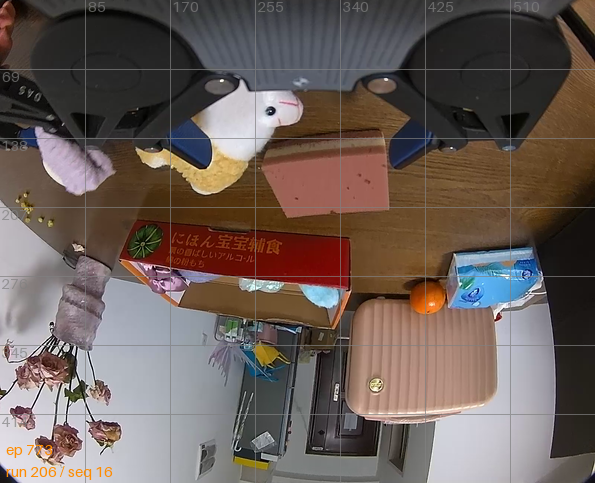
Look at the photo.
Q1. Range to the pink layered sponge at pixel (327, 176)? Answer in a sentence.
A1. The z-distance from the camera to the pink layered sponge at pixel (327, 176) is 21.9 centimetres.

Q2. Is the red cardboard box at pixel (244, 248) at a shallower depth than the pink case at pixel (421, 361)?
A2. Yep.

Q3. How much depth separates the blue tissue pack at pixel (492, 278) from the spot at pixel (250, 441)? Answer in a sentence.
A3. Compared with the blue tissue pack at pixel (492, 278), the spot at pixel (250, 441) is farther from the lens by 203.5 centimetres.

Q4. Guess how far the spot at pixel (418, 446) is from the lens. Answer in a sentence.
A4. The spot at pixel (418, 446) lies at roughly 212.8 centimetres from the camera.

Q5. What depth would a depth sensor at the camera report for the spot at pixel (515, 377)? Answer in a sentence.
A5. The depth of the spot at pixel (515, 377) is 197.5 centimetres.

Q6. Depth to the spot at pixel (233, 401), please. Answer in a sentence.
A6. The depth of the spot at pixel (233, 401) is 242.8 centimetres.

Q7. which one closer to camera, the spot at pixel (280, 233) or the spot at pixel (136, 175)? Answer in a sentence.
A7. Between the spot at pixel (280, 233) and the spot at pixel (136, 175), the one that comes first in depth is the spot at pixel (136, 175).

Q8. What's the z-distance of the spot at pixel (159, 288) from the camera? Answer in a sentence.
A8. The spot at pixel (159, 288) is at a depth of 41.3 centimetres.

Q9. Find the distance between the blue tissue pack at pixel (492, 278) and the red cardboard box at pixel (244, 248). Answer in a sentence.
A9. The 3D distance between the blue tissue pack at pixel (492, 278) and the red cardboard box at pixel (244, 248) comes to 34.1 centimetres.

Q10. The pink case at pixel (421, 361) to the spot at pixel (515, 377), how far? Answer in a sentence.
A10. The estimated distance from the spot at pixel (515, 377) to the pink case at pixel (421, 361) is 287.9 centimetres.

